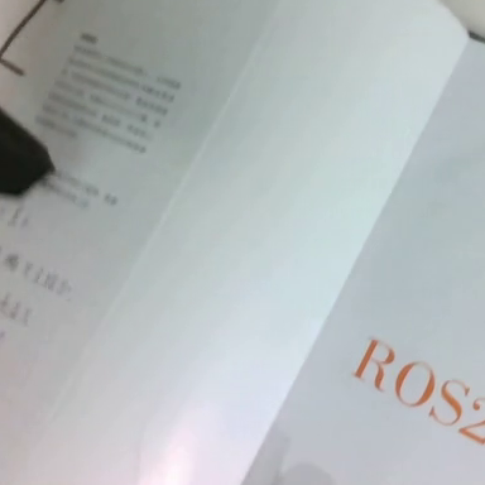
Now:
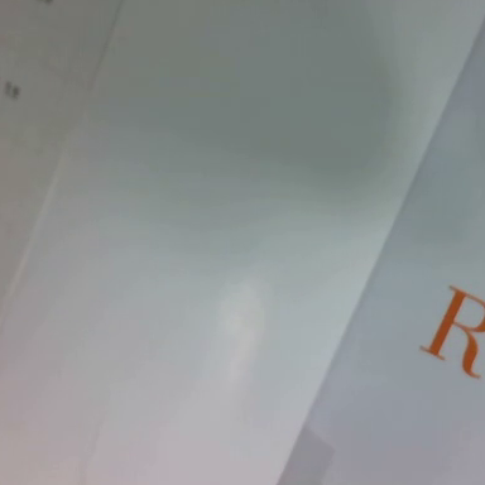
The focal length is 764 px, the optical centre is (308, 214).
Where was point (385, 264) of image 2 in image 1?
[331, 321]
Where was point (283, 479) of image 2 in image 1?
[256, 459]
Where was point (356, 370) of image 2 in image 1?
[309, 387]
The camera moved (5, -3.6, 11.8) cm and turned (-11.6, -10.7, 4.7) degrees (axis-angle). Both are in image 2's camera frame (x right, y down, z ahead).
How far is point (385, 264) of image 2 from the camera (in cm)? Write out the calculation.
Same point in image 1: (331, 321)
Lens distortion: small
Without the rotation = (331, 321) rotated by (11.6, 10.7, -4.7) degrees = (478, 158)
Parallax in y = 158 - 264 = -106 px
Pixels from centre = 158 - 214 = -56 px
Depth = (focal length * move down - pixels from centre * move ahead) / parallax = (764 * (-3.6) - (-56) * 11.8) / (-106) = (-2750.4 - (-660.8)) / (-106) = -2089.6 / (-106) = 19.7 cm
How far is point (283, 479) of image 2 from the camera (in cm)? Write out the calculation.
Same point in image 1: (256, 459)
Lens distortion: small
Without the rotation = (256, 459) rotated by (11.6, 10.7, -4.7) degrees = (412, 295)
Parallax in y = 295 - 479 = -184 px
Pixels from centre = 295 - 214 = 81 px
Depth = (focal length * move down - pixels from centre * move ahead) / parallax = (764 * (-3.6) - 81 * 11.8) / (-184) = (-2750.4 - 955.8) / (-184) = -3706.2 / (-184) = 20.1 cm
